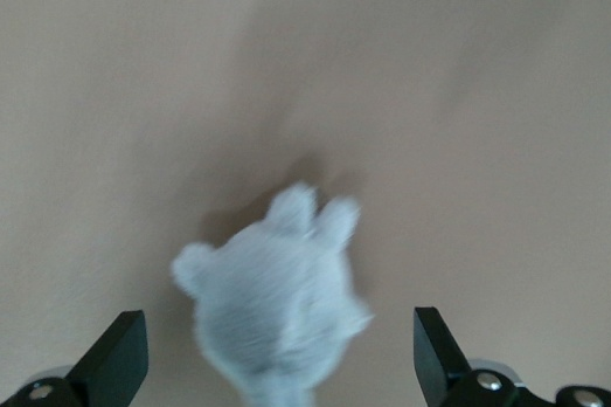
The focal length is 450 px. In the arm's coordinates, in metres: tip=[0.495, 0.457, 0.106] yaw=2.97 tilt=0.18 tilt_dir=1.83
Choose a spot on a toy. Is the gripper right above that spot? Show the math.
Toy: at (278, 314)
Where the gripper would land: (278, 245)
Error right in the picture ≈ -0.001 m
Error up in the picture ≈ -0.024 m
Picture right, in the arm's axes = (cos(yaw), sin(yaw)) = (cos(2.97), sin(2.97)) = (-0.985, 0.171)
Picture up, in the arm's axes = (-sin(yaw), cos(yaw)) = (-0.171, -0.985)
Move = error right × picture right + error up × picture up = -0.001 × (-0.985, 0.171) + (-0.024) × (-0.171, -0.985) = (0.005, 0.023) m
New position = tip + move = (0.495, 0.457) + (0.005, 0.023) = (0.500, 0.480) m
Distance to move = √(0.005² + 0.023²) = 0.024 m
Lined up (within 0.02 m)? 0.024 ≥ 0.02, so no
